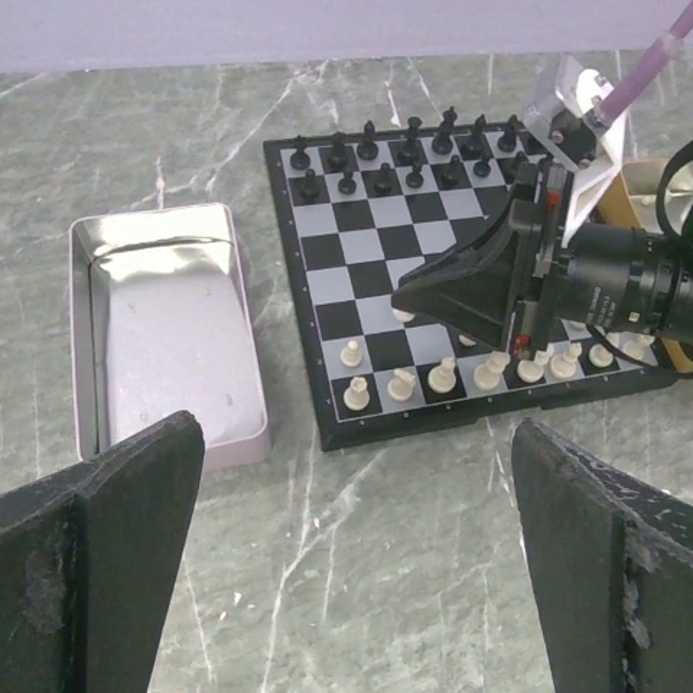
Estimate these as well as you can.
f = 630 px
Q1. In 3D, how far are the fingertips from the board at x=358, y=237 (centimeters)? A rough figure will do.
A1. roughly 38 cm

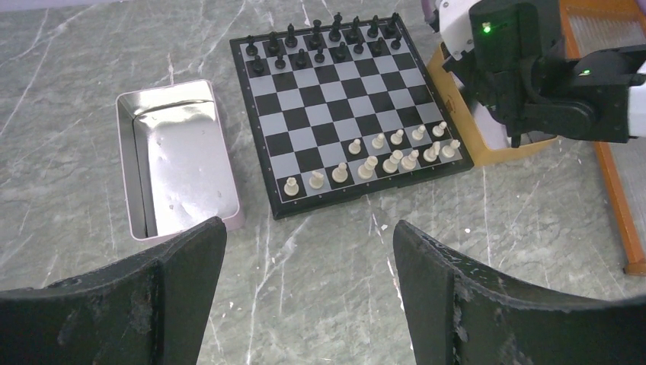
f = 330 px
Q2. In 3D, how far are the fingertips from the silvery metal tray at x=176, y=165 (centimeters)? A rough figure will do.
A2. roughly 33 cm

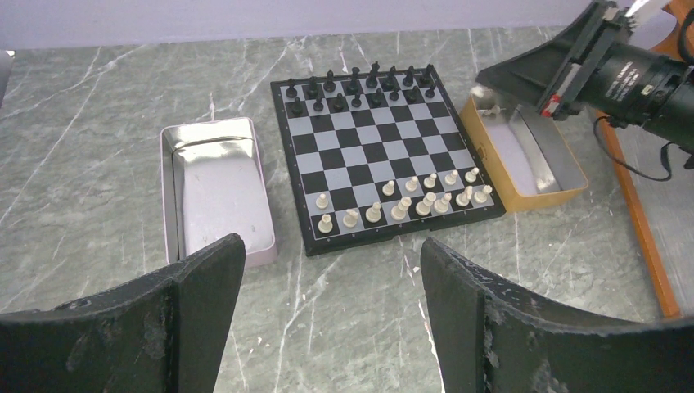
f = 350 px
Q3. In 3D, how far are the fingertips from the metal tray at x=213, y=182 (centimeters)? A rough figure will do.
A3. roughly 37 cm

